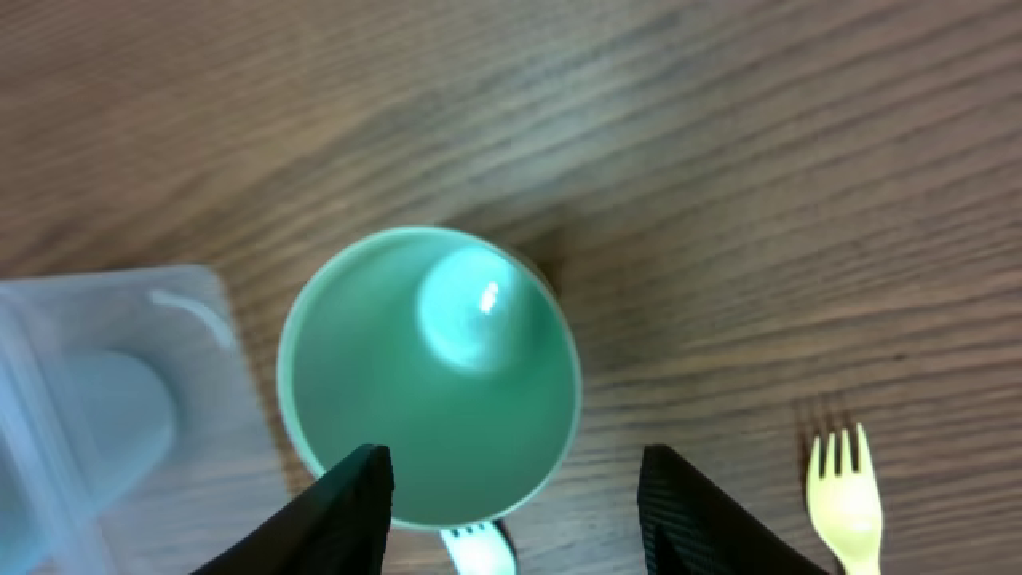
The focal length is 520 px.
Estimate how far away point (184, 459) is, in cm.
23.7
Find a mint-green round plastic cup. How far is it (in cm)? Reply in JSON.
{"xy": [427, 361], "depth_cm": 19.1}
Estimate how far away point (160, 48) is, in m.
0.206
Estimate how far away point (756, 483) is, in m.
0.205
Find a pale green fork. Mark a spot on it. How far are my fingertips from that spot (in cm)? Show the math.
Where the fingertips would meet: at (505, 476), depth ≈ 9.5 cm
Pale green fork: at (842, 494), depth ≈ 19.5 cm
Ahead = object depth - fingertip depth = 19.5 - 9.5 = 10.0 cm
Right of the fingertips ≈ 12.8 cm
Down from the fingertips ≈ 4.5 cm
Straight-line distance = sqrt(ahead^2 + right^2 + down^2) = sqrt(10.0^2 + 12.8^2 + 4.5^2) = 16.9 cm
